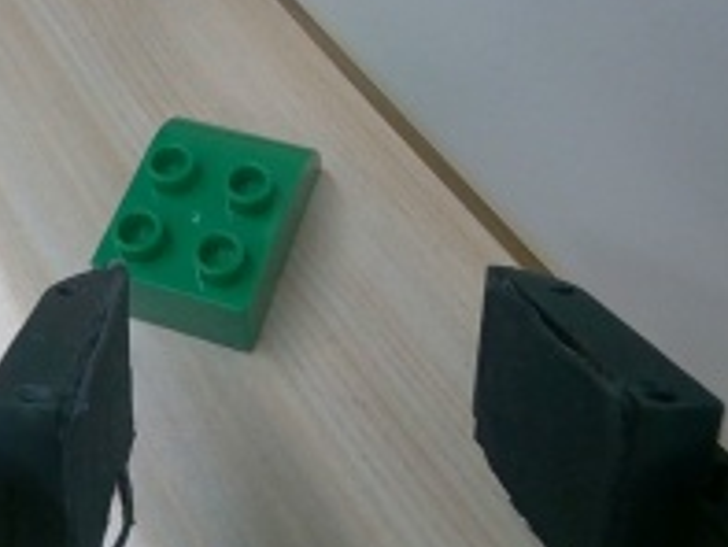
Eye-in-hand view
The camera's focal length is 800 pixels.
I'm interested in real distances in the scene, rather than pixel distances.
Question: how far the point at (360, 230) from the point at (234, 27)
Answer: 6.8 centimeters

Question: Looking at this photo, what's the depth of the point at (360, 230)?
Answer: 17.4 centimeters

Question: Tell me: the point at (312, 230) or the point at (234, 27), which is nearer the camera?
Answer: The point at (312, 230)

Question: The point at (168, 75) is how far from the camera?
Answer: 19.3 centimeters

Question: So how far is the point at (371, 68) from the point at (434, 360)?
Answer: 6.4 centimeters

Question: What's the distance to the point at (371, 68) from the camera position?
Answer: 17.6 centimeters

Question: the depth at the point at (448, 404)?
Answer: 15.7 centimeters

